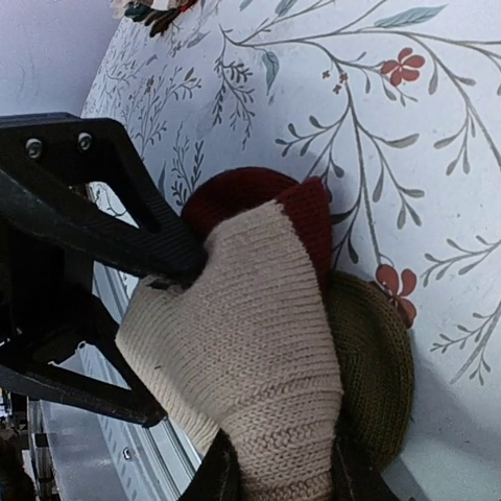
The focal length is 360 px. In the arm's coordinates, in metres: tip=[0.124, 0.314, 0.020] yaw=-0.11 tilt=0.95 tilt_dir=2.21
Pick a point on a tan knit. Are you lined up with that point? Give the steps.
Tan knit: pixel (242, 341)
Spot straight below the gripper: (325, 416)
Gap right in the image: about 0.007 m (measured in the arm's xy plane; from this camera angle, the point appears left of the landing spot)
Gap up in the image: about 0.028 m
Image right, in the arm's axes = (cos(yaw), sin(yaw)) = (cos(-0.11), sin(-0.11)) = (0.994, -0.110)
Image up, in the arm's axes = (-sin(yaw), cos(yaw)) = (0.110, 0.994)
Move = gap right * image right + gap up * image up = 0.007 * (0.994, -0.110) + 0.028 * (0.110, 0.994) = (0.010, 0.027) m
Goal = tip + move = (0.124, 0.314) + (0.010, 0.027) = (0.134, 0.341) m
Distance to move = sqrt(0.010^2 + 0.027^2) = 0.029 m
Lined up (within 0.02 m)? 0.029 >= 0.02, so no
